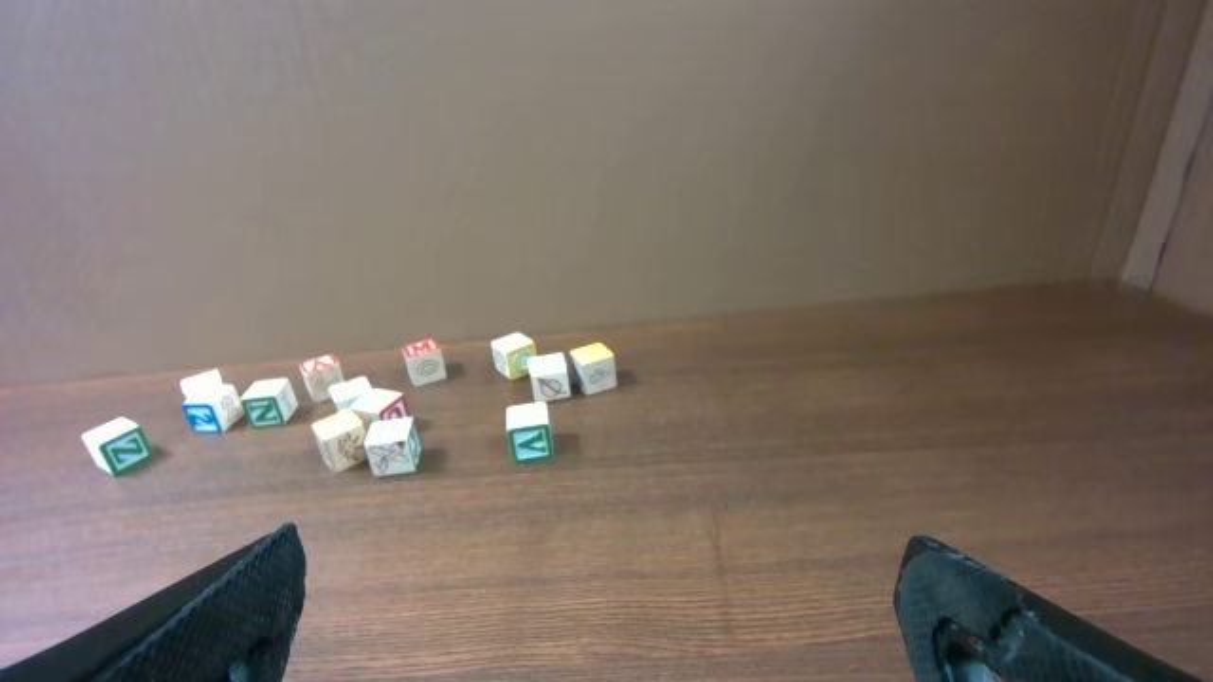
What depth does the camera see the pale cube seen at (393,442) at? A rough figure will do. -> 17 in
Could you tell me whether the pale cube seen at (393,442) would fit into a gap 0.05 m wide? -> yes
